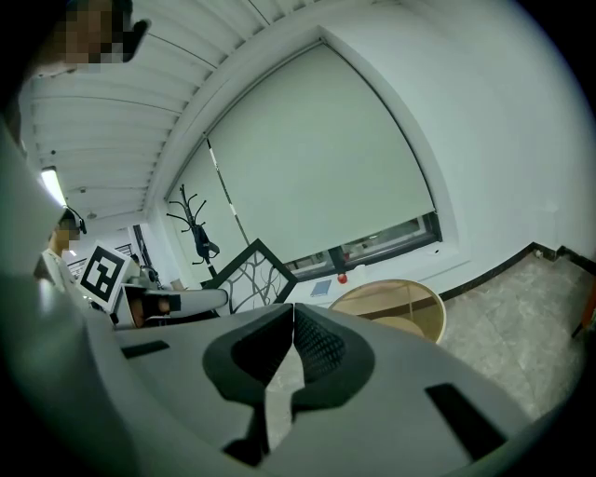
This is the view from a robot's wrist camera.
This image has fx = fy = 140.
- Distance from camera: which is greater, point <210, 201> or point <348, 112>?
- point <210, 201>
- quick check: point <264, 190> or point <358, 306> closer to cam?
- point <358, 306>
- How far off is point <264, 190> from point <237, 133>? Measure in centimeters.
- 75 cm
- Camera-to-point <253, 156> range? Measure in centimeters.
- 124 cm
- Need depth of point <237, 133> from the camera. Measure in centimeters.
- 125 cm
- What's the length of the vector from point <253, 156> to point <308, 287>? Measure in centimeters.
- 138 cm
- From this vantage point, how far off is point <308, 287>? Measure in centimeters.
- 130 cm
- What is the Euclidean distance between point <210, 201> and point <348, 112>? Measure in centimeters.
- 177 cm
